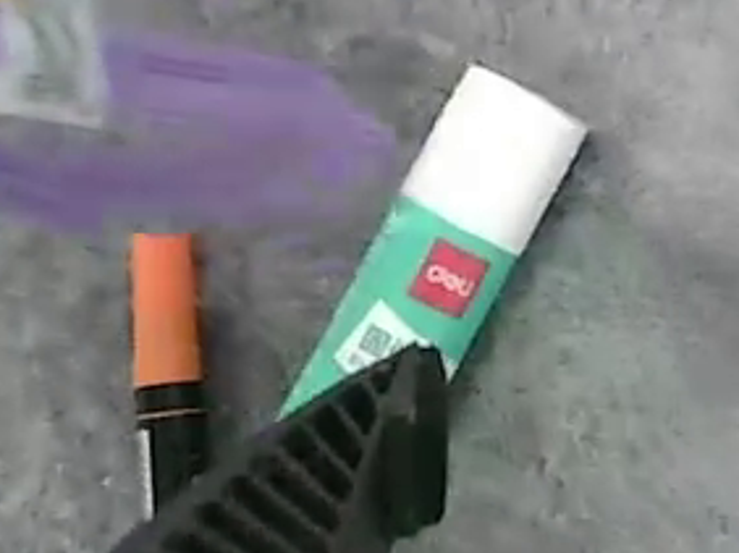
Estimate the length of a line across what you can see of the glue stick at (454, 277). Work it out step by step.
Actual span ~ 2.0 cm
Edge pixels: (379, 236), (496, 300)
Span in the image = sqrt((496 - 379)**2 + (300 - 236)**2) = 133 px
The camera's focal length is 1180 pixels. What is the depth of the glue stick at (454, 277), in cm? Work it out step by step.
Distance = focal length * actual span / span in the image = 1180 * 2.0 / 133 = 17.7 cm
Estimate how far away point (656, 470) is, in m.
0.17
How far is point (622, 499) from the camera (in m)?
0.17
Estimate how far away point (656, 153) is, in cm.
18.2
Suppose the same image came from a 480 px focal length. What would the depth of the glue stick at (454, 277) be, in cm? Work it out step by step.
Distance = focal length * actual span / span in the image = 480 * 2.0 / 133 = 7.2 cm
